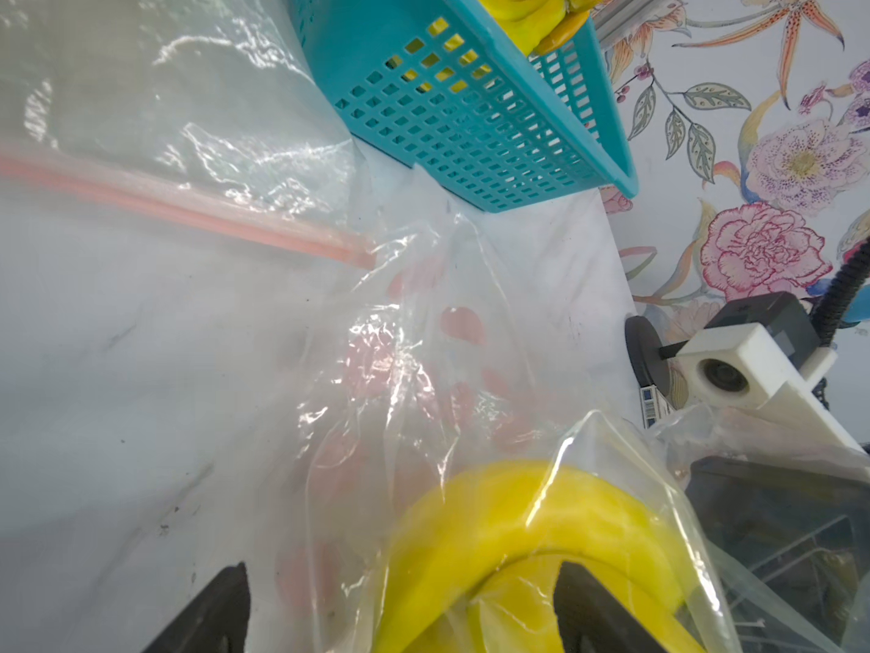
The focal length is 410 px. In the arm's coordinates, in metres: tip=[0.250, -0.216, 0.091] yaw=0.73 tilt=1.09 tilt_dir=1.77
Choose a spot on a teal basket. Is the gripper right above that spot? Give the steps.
Teal basket: at (510, 123)
Spot straight below the gripper: (252, 574)
Offset right in the image ≈ 0.082 m
Offset up in the image ≈ 0.211 m
Image right, in the arm's axes = (cos(yaw), sin(yaw)) = (cos(0.73), sin(0.73)) = (0.745, 0.667)
Image up, in the arm's axes = (-sin(yaw), cos(yaw)) = (-0.667, 0.745)
Move = offset right * image right + offset up * image up = 0.082 * (0.745, 0.667) + 0.211 * (-0.667, 0.745) = (-0.080, 0.212) m
Goal = tip + move = (0.250, -0.216) + (-0.080, 0.212) = (0.170, -0.004) m
Length of the move = sqrt((-0.080)^2 + 0.212^2) = 0.227 m
Lined up (within 0.02 m)? 0.227 >= 0.02, so no
